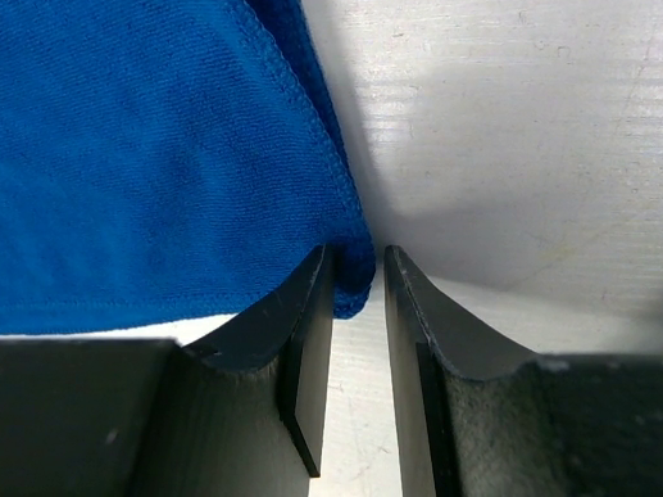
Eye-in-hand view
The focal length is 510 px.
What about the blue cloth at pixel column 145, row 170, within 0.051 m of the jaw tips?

Nope.

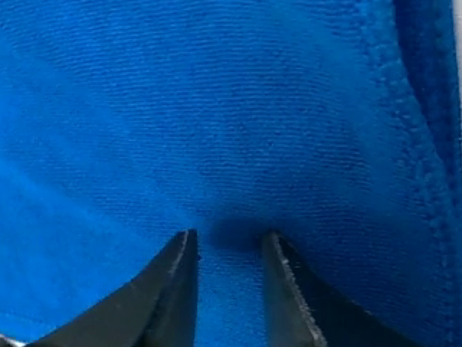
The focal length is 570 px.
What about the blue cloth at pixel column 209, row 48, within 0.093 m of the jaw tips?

Yep.

